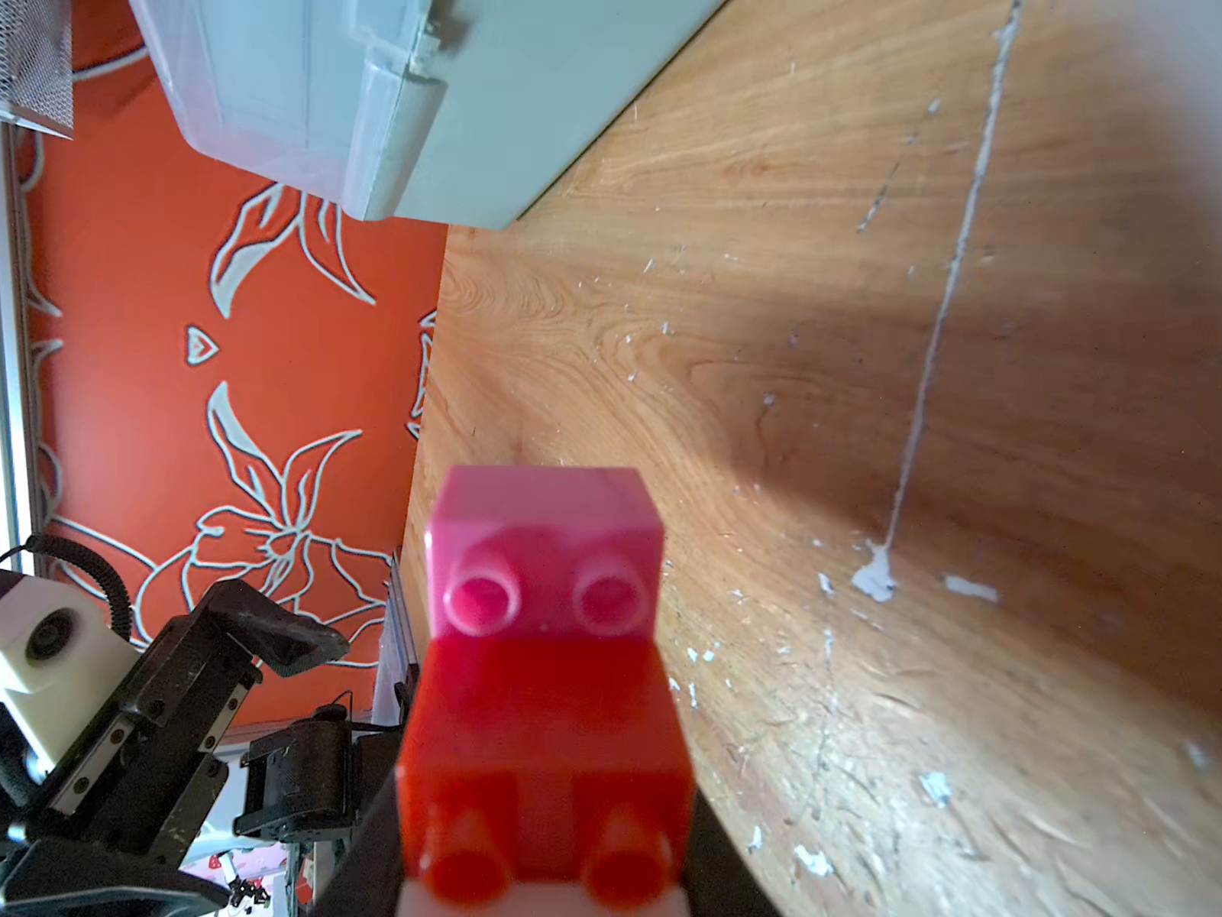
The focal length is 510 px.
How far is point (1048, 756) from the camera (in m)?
0.099
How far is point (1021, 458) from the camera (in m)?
0.106
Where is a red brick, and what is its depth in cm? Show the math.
Location: (544, 753)
Edges: (401, 756), (690, 761)
Size in the image = √((690 - 401)² + (761 - 756)²) = 289 px
Physical size ≈ 3.4 cm
Distance = focal length × physical size / size in the image = 510 × 3.4 / 289 = 6.0 cm
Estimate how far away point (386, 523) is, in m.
0.781
